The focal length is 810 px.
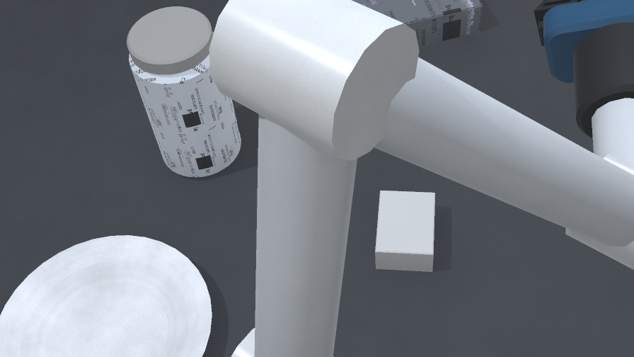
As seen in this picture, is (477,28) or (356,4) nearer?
(356,4)

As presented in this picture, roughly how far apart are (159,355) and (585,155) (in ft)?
1.232

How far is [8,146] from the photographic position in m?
0.784

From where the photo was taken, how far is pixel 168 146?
0.708m

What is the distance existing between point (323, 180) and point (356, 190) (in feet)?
1.337

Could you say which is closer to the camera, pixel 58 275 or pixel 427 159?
pixel 427 159

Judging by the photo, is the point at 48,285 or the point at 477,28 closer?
the point at 48,285

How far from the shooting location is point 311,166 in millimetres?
306

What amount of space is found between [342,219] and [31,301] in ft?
1.344

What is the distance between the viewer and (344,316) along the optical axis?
25.23 inches

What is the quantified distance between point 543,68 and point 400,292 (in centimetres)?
28.7

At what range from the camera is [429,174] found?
2.368ft

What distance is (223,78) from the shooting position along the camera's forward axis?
0.969ft

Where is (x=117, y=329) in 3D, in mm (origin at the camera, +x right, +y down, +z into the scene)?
(-158, 119, 645)

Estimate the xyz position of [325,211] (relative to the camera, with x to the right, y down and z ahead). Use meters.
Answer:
(0.004, 0.013, 0.323)

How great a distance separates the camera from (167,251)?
670 mm

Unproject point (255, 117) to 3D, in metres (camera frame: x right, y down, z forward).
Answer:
(-0.059, -0.059, 0.782)

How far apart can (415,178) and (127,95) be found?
303mm

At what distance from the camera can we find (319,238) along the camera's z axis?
33.2cm

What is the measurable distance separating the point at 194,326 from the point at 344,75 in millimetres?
407

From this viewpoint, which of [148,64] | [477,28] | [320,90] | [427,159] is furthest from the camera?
[477,28]

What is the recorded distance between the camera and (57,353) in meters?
0.636

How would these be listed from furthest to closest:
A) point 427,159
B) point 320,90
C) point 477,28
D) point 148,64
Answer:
1. point 477,28
2. point 148,64
3. point 427,159
4. point 320,90
